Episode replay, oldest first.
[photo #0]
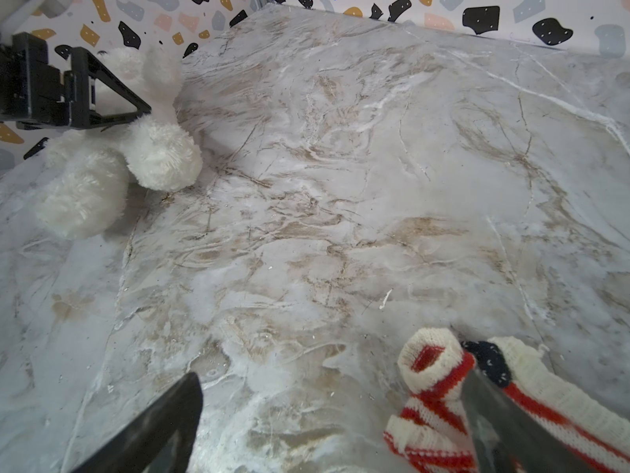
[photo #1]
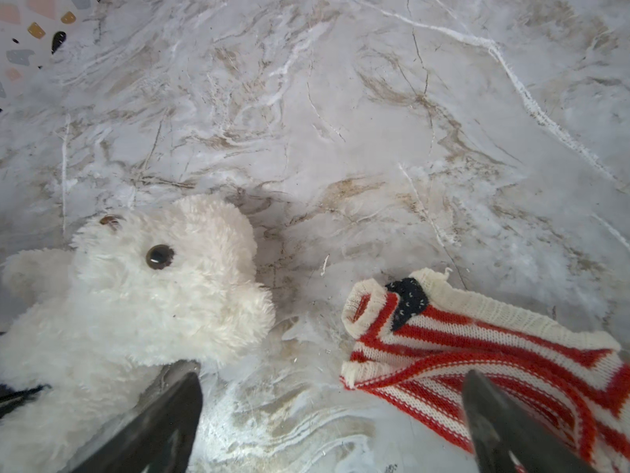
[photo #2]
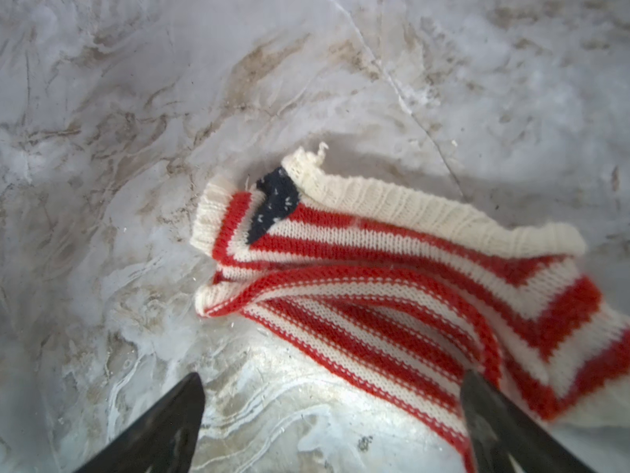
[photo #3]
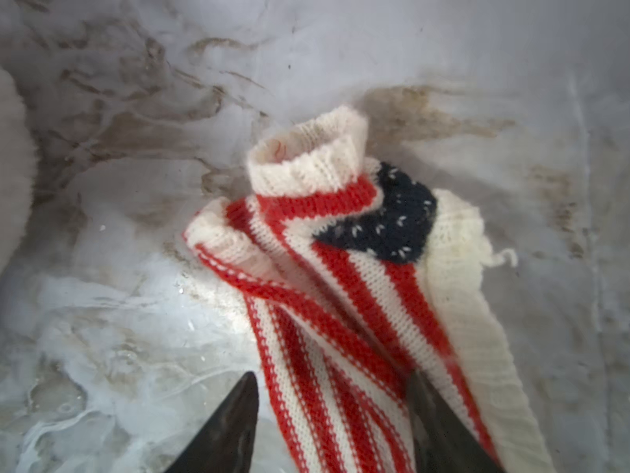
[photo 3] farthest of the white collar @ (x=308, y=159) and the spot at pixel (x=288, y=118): the spot at pixel (x=288, y=118)
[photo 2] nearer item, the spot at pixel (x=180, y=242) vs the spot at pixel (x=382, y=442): the spot at pixel (x=382, y=442)
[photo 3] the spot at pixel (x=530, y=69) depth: 0.09m
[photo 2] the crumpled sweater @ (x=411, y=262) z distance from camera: 0.12m
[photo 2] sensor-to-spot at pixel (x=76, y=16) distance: 0.25m
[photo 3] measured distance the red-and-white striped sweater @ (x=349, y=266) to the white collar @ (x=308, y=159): 0.03m
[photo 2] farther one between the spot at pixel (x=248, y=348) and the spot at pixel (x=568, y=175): the spot at pixel (x=248, y=348)
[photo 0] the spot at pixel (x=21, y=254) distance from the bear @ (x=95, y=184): 0.17m
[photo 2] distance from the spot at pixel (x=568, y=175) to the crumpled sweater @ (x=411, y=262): 0.07m
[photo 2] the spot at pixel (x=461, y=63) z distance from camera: 0.12m
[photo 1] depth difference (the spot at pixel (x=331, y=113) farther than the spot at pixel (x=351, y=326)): 0.11m
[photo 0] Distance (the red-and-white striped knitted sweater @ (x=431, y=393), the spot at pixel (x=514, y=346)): 0.06m
